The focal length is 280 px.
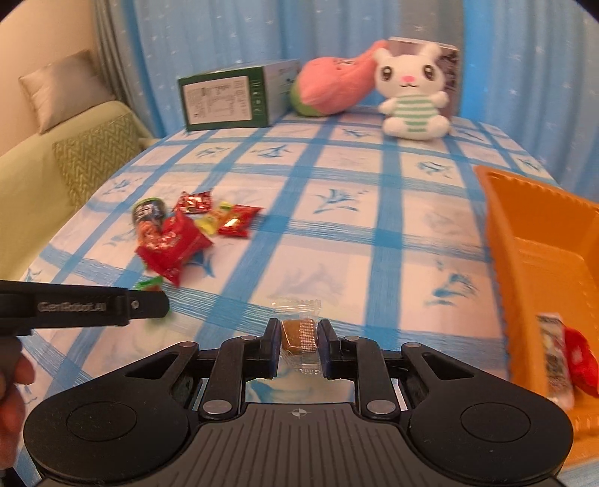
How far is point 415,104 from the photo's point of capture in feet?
1.274

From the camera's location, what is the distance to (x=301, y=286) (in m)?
0.230

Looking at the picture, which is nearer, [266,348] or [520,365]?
[266,348]

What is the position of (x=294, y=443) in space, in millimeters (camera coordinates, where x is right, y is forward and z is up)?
(-1, 46, -36)

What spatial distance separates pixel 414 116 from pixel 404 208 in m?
0.224

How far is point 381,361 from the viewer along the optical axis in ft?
0.259

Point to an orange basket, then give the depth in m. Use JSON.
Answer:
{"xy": [539, 240], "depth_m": 0.236}

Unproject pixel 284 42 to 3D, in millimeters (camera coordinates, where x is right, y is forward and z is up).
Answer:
(-46, 699, 691)

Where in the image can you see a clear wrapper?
[298,332]

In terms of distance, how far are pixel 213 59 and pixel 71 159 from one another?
0.695 meters

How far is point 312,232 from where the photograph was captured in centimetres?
27.6

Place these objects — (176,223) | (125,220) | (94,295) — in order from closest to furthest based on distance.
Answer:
(94,295) → (176,223) → (125,220)

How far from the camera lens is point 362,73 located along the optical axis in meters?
0.461

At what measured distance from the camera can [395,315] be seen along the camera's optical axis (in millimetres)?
202

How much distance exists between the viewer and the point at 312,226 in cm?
28.4

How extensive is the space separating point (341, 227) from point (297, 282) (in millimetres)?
81

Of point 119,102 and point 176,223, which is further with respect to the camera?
point 119,102

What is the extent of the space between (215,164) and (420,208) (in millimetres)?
301

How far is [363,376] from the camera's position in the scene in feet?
0.233
